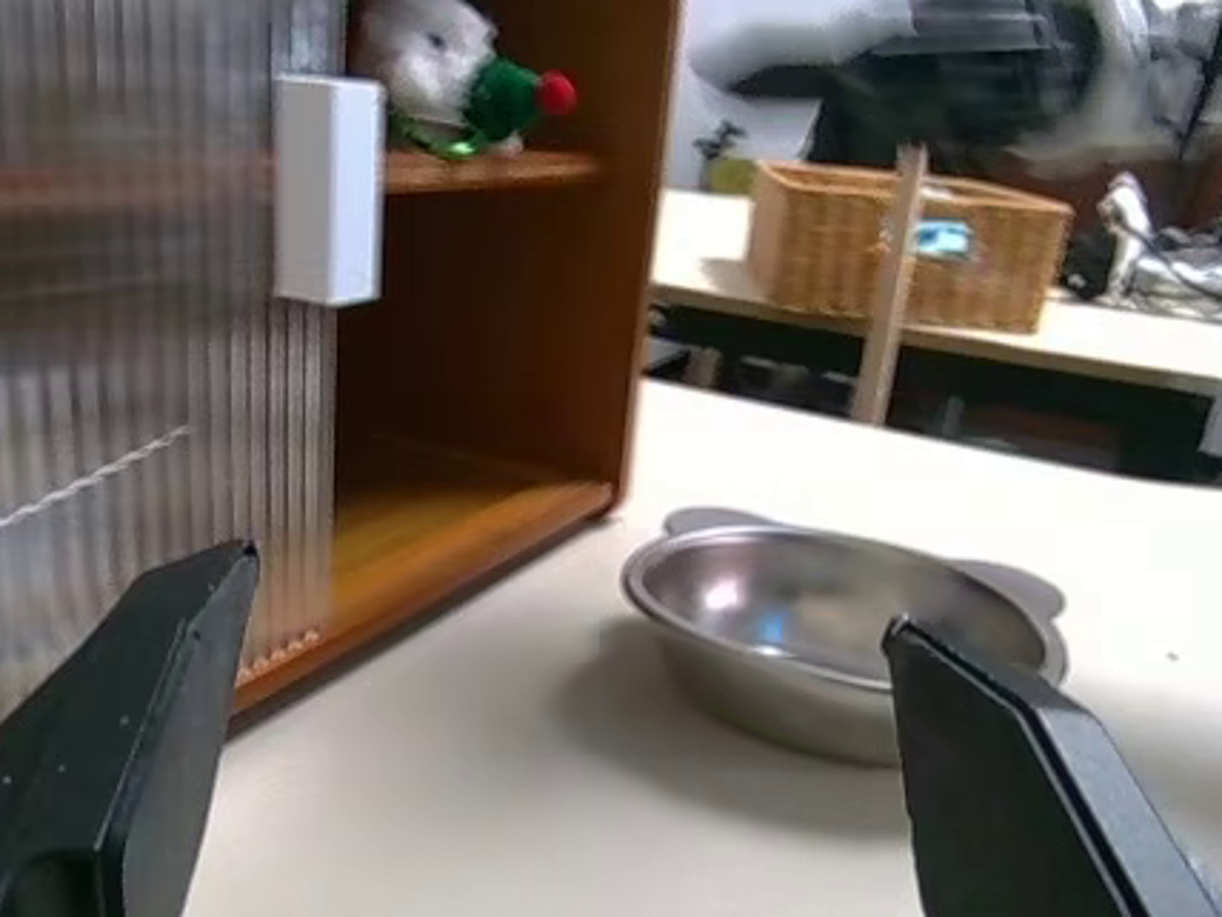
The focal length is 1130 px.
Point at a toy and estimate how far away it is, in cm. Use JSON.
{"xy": [461, 98], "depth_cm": 39.4}
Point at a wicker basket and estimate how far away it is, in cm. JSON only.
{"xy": [823, 212], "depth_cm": 104.9}
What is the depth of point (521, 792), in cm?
33.3
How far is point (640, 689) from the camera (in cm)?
39.2
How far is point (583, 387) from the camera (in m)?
0.516
